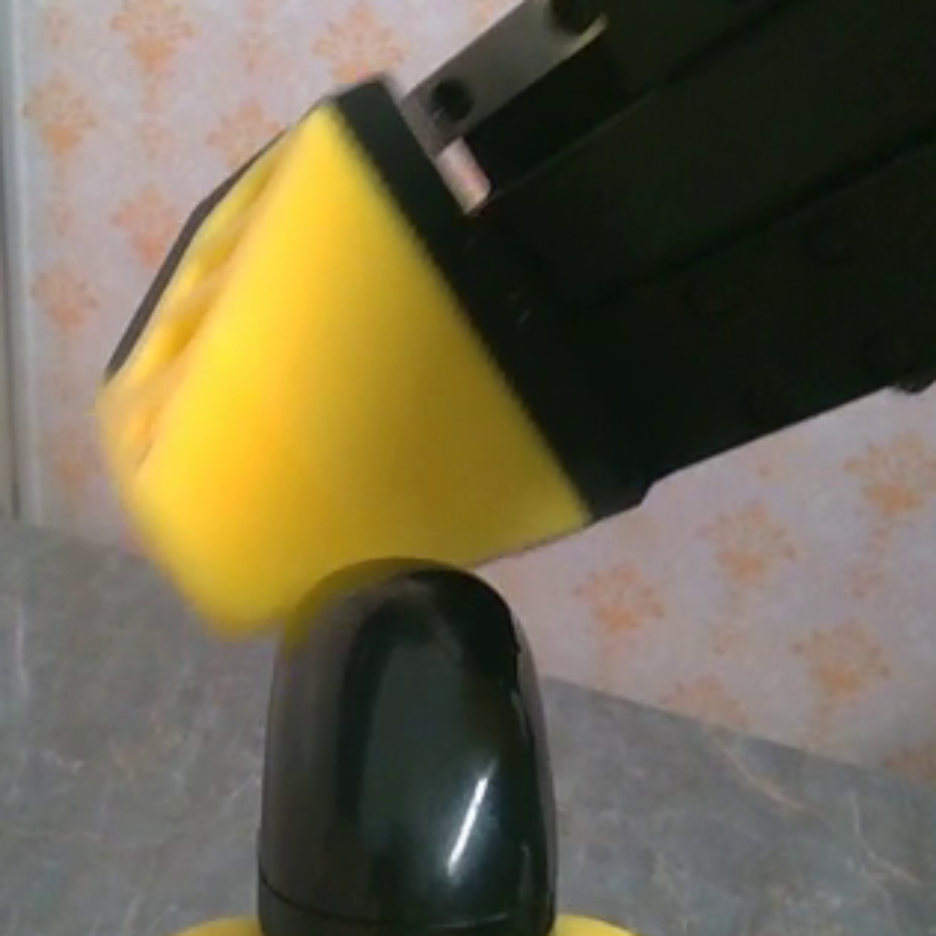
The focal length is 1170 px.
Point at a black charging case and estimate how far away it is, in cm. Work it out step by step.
Pixel: (411, 857)
Endpoints: (260, 883), (554, 893)
Size in the image = √((554 − 260)² + (893 − 883)²) = 294 px
Physical size ≈ 1.9 cm
Depth = focal length × physical size ÷ size in the image = 1170 × 1.9 ÷ 294 = 7.6 cm
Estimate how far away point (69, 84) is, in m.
0.766
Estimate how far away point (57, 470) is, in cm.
89.9
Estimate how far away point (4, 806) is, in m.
0.576
